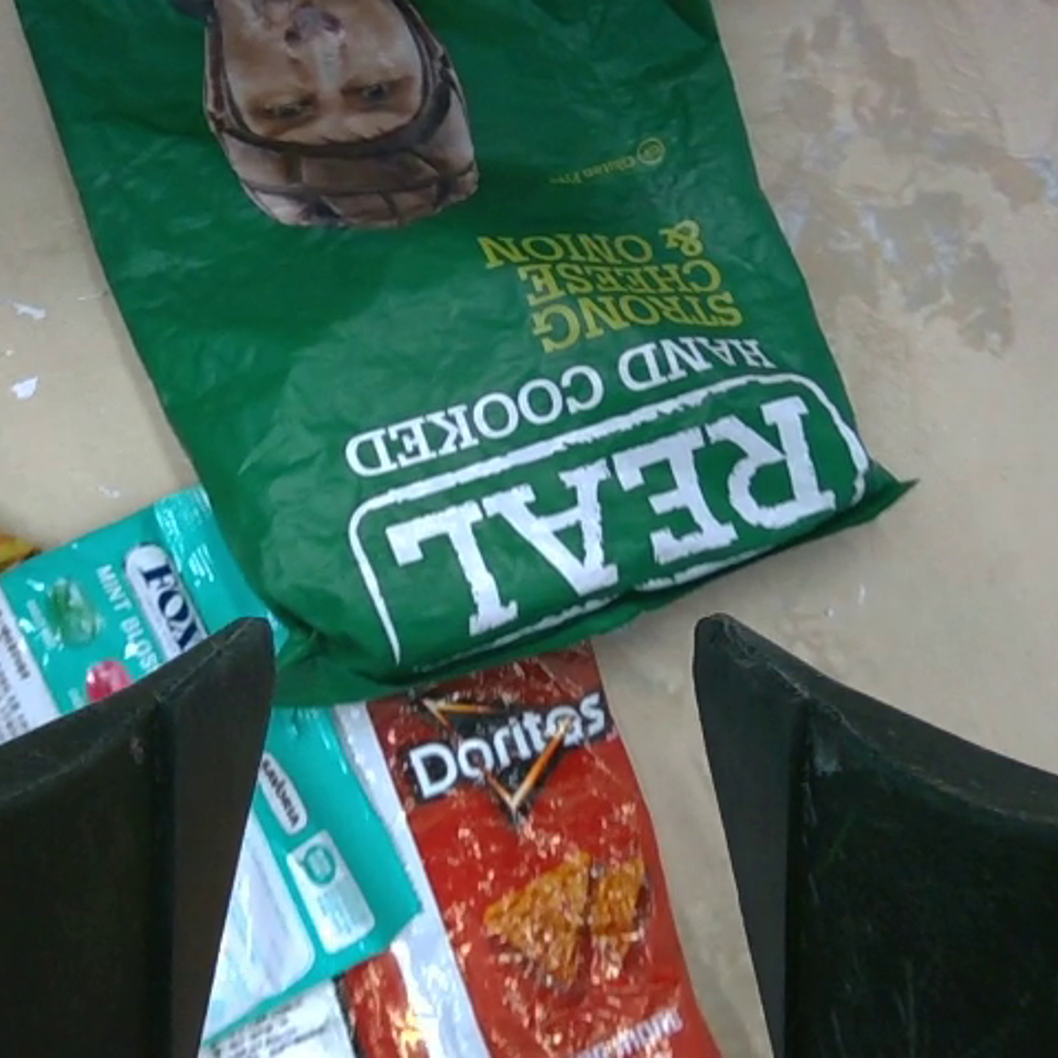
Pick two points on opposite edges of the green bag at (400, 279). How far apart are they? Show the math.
Physical size ~ 18.3 cm
Endpoints: (154, 380), (746, 139)
Size in the image = sqrt((746 - 154)**2 + (380 - 139)**2) = 639 px
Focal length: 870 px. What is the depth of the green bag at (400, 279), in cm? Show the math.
Distance from the camera = focal length * physical size / size in the image = 870 * 18.3 / 639 = 24.9 cm
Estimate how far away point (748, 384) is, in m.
0.23
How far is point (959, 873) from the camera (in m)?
0.07
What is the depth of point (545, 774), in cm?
25.2
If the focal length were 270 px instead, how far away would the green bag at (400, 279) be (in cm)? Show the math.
Distance from the camera = focal length * physical size / size in the image = 270 * 18.3 / 639 = 7.7 cm
